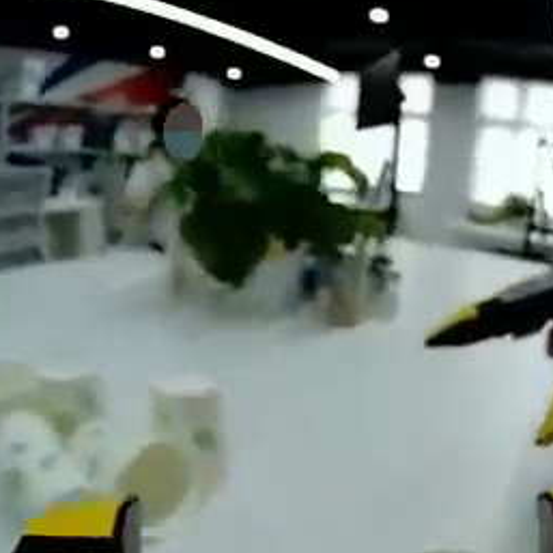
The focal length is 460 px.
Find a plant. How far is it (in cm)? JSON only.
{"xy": [250, 192], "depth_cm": 64.3}
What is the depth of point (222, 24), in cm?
386.5
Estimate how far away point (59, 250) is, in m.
2.426
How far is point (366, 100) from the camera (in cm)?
220.8
